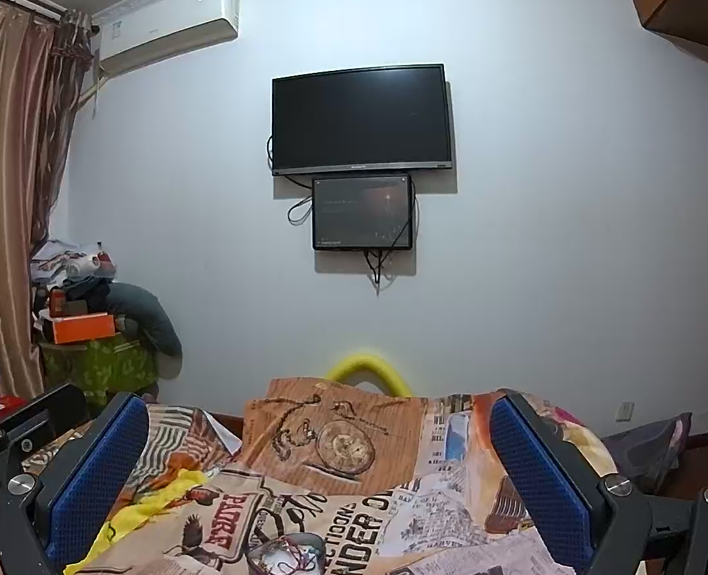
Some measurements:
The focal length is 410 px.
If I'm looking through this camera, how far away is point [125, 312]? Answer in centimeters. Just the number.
159.0
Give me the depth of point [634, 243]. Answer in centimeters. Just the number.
143.3
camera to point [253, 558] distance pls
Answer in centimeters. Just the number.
41.2
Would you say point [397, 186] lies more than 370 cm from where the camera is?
nope
